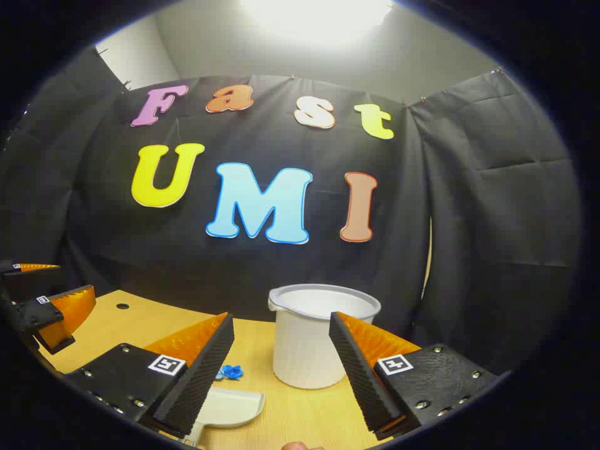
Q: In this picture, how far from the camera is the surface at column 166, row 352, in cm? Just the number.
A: 5.4
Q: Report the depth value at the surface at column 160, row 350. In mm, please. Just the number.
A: 53
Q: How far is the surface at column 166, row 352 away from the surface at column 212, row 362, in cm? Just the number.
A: 2.9
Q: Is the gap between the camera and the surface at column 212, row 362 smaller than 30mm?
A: No
